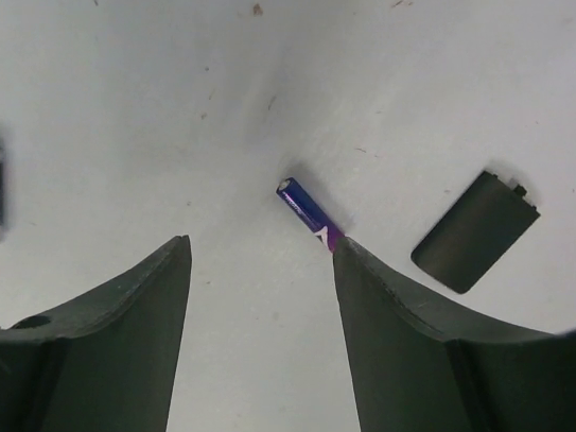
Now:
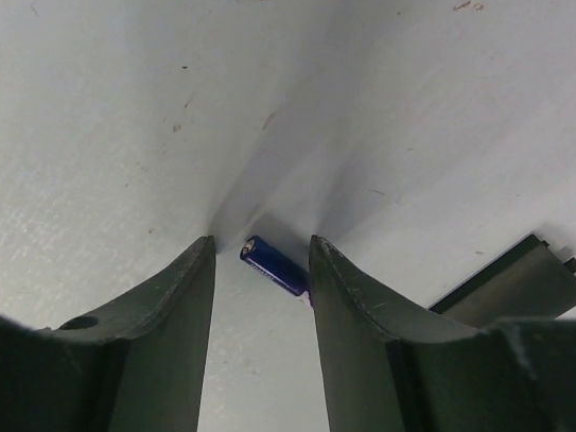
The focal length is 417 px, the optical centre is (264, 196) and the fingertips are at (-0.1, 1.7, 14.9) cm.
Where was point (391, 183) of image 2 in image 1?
[370, 141]
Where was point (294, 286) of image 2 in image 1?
[315, 220]
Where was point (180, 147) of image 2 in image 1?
[208, 130]
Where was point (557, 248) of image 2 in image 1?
[506, 179]
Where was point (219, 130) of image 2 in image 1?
[236, 113]
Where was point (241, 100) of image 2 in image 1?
[250, 89]
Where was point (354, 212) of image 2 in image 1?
[346, 167]
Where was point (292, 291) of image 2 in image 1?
[312, 226]
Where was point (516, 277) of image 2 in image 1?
[479, 206]
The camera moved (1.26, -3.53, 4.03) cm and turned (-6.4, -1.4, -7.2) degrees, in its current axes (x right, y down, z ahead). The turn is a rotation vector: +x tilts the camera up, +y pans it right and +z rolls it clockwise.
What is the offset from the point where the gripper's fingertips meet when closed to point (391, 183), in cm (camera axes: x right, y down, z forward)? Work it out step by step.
Match in image 1: (370, 141)
Lens distortion: small
With the camera's turn undone = (370, 141) rotated by (6.4, 1.4, 7.2) degrees = (392, 107)
Disparity in y = 107 - 183 = -76 px
Pixels from centre = 107 - 196 = -89 px
Depth = (focal length * move down - pixels from centre * move ahead) / disparity = (417 * (-3.53) - (-89) * 4.03) / (-76) = (-1472.01 - (-358.67)) / (-76) = -1113.34 / (-76) = 14.6 cm
Right of the camera = (x - centre x) * depth / focal length = (391 - 264) * 14.6 / 417 = 4.4 cm
Down from the camera = (y - centre y) * depth / focal length = (183 - 196) * 14.6 / 417 = -0.5 cm
From the fingertips = (right, down, depth) - fingertips = (4.4, -0.5, 14.6) - (-0.1, 1.7, 14.9) = (4.5, -2.2, -0.3) cm
Between the fingers? maybe
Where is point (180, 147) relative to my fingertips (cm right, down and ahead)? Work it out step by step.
Match in image 1: (208, 130)
Lens distortion: small
With the camera's turn undone = (208, 130) rotated by (6.4, 1.4, 7.2) degrees = (229, 75)
Disparity in y = 75 - 147 = -72 px
Pixels from centre = 75 - 196 = -121 px
Depth = (focal length * move down - pixels from centre * move ahead) / disparity = (417 * (-3.53) - (-121) * 4.03) / (-72) = (-1472.01 - (-487.63)) / (-72) = -984.38 / (-72) = 13.7 cm
Right of the camera = (x - centre x) * depth / focal length = (180 - 264) * 13.7 / 417 = -2.8 cm
Down from the camera = (y - centre y) * depth / focal length = (147 - 196) * 13.7 / 417 = -1.6 cm
From the fingertips = (right, down, depth) - fingertips = (-2.8, -1.6, 13.7) - (-0.1, 1.7, 14.9) = (-2.7, -3.3, -1.2) cm
Between the fingers? no
